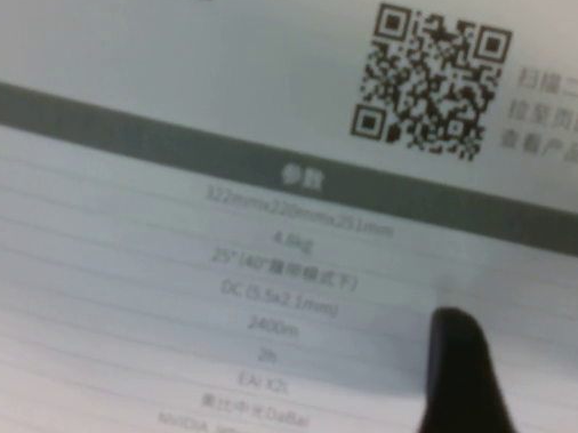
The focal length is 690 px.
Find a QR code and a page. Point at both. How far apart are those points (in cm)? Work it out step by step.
QR code: pixel (432, 73), depth ≈ 12.0 cm
Page: pixel (272, 123), depth ≈ 12.4 cm
Gap in the image plane ≈ 2.9 cm
Depth gap = 12.4 - 12.0 = 0.4 cm
Straight-line distance = √(gap in the image plane² + depth gap²) = √(2.9² + 0.4²) = 2.9 cm
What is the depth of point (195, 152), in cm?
12.6
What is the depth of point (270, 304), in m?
0.128
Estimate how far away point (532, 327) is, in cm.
12.4
